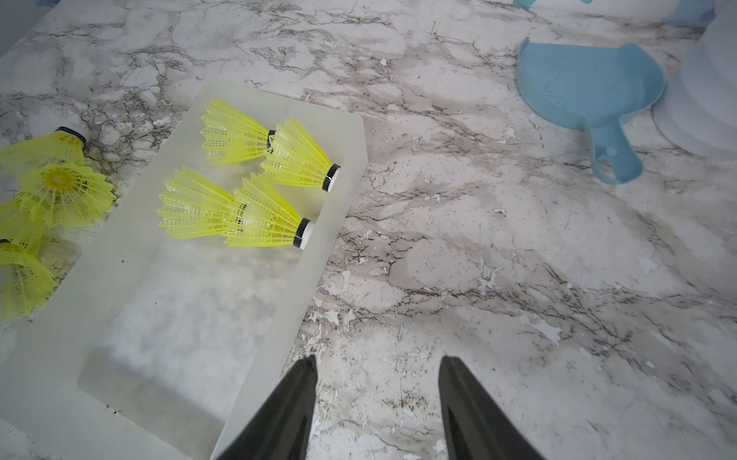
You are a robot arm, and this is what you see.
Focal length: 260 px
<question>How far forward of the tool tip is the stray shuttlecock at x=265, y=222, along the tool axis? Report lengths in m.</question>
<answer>roughly 0.129 m</answer>
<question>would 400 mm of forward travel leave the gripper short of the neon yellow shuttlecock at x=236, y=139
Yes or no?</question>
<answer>no</answer>
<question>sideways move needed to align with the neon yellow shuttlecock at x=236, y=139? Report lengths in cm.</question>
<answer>left by 13.1 cm</answer>
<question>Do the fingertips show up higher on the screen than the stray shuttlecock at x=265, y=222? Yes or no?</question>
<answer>no</answer>
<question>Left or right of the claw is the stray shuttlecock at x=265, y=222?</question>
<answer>left</answer>
